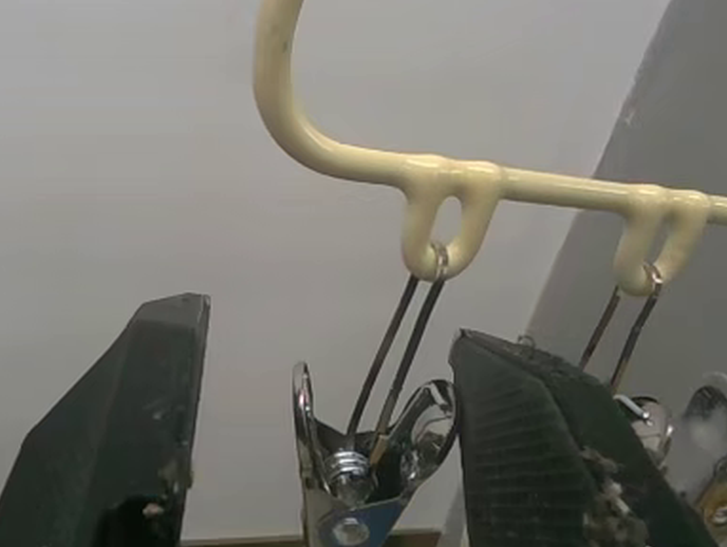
Say which is nearer to the lens: the spot at (633, 2) or the spot at (173, 432).
the spot at (173, 432)
What distance is the spot at (169, 420) from the camera at? Round it.
roughly 7 cm
Judging from the image, how far is the spot at (173, 432) from the spot at (547, 458)? Round it.
roughly 4 cm
Estimate the camera's range to the spot at (103, 521). Round it.
roughly 6 cm
Distance of the spot at (101, 498) from the lens? Round it.
roughly 6 cm
What's the z-distance of the spot at (615, 485) from the camera? Round it.
roughly 7 cm
